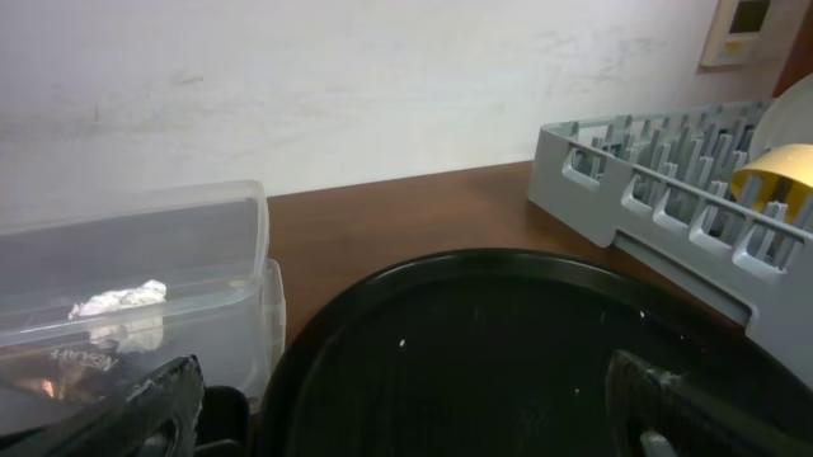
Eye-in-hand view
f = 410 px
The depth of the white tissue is 22.8 centimeters.
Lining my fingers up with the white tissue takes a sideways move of 15.0 centimeters to the left.
